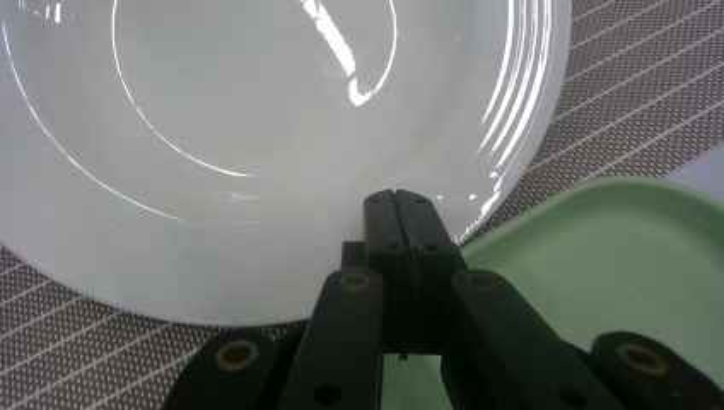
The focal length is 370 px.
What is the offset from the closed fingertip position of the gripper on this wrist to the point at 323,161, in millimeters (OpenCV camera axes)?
(-22, -21, 15)

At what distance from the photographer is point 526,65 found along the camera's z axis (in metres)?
0.119

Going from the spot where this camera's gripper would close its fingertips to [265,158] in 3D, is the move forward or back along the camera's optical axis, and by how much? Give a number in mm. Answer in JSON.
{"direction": "forward", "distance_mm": 23}

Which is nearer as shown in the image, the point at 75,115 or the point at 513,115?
the point at 513,115

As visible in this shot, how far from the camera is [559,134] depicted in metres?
0.137

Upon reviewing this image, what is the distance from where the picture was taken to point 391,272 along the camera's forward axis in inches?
2.86

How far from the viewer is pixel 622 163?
0.423ft

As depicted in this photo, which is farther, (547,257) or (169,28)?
(169,28)

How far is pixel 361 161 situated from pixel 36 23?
0.140 m

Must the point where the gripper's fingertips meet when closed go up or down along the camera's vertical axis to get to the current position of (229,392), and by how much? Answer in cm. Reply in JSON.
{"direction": "down", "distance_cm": 1.8}

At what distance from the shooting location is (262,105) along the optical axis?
5.81 inches

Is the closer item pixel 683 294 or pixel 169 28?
pixel 683 294

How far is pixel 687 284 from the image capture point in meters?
0.105

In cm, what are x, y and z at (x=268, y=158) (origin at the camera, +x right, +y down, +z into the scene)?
(-3.4, -1.7, 13.5)

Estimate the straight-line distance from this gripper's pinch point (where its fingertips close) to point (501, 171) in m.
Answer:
0.038

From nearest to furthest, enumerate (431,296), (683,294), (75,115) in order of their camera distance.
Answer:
(431,296) < (683,294) < (75,115)

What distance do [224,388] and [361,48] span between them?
0.135 m

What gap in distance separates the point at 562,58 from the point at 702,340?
0.286 ft

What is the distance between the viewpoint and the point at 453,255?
0.238 ft

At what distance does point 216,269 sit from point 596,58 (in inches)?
6.58

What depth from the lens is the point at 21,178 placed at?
0.396ft

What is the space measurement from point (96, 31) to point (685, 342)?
0.230 m

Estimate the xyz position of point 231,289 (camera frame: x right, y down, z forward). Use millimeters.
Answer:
(-40, 26, 115)

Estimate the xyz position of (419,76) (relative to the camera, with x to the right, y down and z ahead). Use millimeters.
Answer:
(22, -49, 140)

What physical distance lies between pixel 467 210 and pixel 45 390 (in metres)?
0.145

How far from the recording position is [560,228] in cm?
11.6

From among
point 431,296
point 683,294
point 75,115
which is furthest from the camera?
point 75,115
